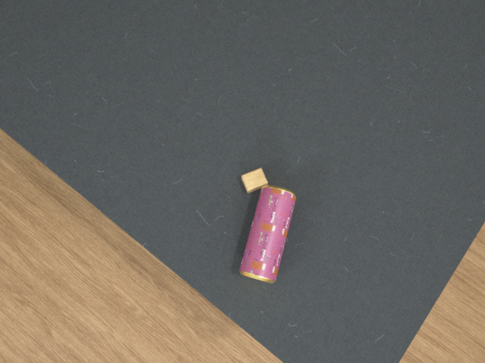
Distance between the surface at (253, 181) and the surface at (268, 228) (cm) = 8.5
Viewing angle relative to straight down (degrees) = 14
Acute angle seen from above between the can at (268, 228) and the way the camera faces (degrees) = 16
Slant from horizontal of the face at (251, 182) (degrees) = 0
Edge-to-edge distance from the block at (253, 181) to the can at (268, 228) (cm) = 0.6
